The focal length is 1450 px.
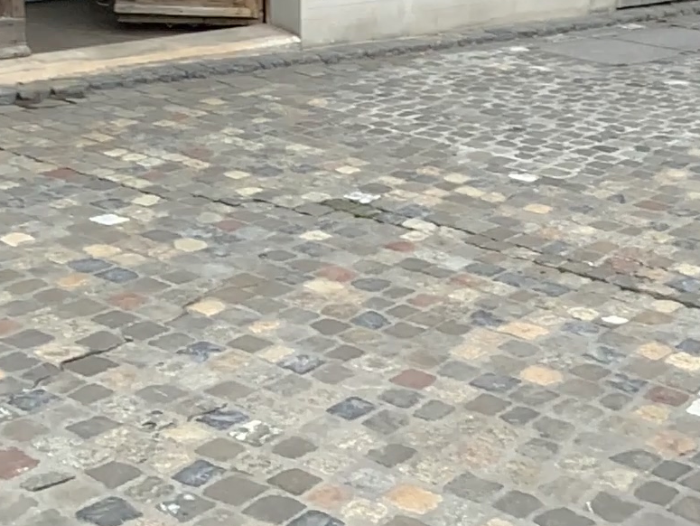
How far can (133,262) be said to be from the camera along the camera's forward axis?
3.96 meters

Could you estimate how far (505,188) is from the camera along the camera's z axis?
4.71m

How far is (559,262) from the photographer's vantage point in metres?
4.03

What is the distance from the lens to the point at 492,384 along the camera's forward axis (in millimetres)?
3255

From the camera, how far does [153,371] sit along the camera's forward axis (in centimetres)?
331

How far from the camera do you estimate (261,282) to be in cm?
384

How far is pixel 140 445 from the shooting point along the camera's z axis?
9.75ft
